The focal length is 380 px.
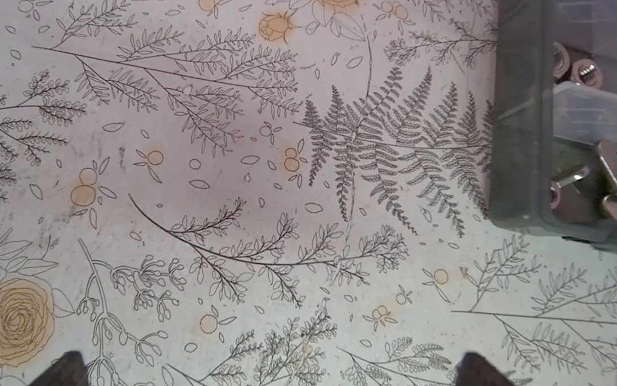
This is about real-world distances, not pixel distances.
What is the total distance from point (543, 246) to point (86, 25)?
30.7 centimetres

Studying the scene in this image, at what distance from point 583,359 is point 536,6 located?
0.638ft

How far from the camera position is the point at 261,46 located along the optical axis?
230 millimetres

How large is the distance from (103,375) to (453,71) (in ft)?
0.869

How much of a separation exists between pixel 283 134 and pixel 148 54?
0.093 metres

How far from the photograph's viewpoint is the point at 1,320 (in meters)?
0.184

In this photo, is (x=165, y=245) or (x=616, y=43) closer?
(x=165, y=245)

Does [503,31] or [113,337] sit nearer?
[113,337]

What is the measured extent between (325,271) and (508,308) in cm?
11.2

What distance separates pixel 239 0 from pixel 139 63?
0.074 metres

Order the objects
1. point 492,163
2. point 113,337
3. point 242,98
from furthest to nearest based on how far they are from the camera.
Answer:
point 492,163 > point 242,98 > point 113,337

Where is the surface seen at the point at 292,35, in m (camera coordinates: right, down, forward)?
(-0.012, -0.095, 0.236)

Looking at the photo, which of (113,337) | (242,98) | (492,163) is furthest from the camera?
(492,163)

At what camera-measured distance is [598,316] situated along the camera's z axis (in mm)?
253

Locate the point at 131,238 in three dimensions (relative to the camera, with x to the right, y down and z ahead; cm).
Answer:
(-9.7, 2.3, 20.1)

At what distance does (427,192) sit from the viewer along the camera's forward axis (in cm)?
24.1

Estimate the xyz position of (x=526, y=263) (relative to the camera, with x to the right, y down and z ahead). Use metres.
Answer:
(0.131, 0.038, 0.248)

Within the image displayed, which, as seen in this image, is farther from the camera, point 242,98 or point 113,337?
point 242,98

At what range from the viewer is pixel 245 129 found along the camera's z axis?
8.73 inches

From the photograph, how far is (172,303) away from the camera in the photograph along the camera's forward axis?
202 mm

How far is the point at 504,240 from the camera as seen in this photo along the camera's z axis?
0.247 meters

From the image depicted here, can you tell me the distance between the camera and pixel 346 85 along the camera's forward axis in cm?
23.9

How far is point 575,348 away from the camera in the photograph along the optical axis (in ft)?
0.812
